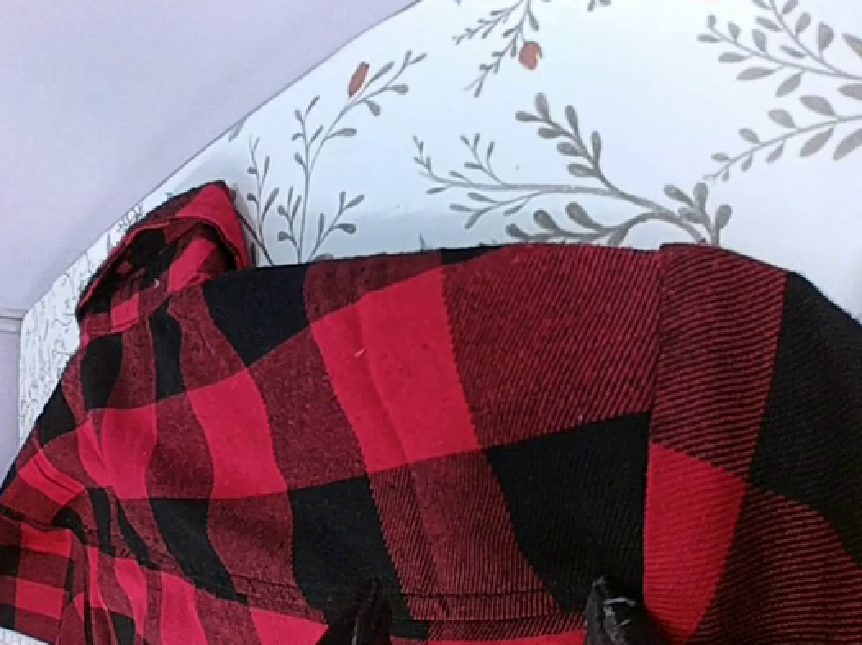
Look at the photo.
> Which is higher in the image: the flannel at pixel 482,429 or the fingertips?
The flannel at pixel 482,429 is higher in the image.
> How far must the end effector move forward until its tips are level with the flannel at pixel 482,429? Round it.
That'd be 0.02 m.
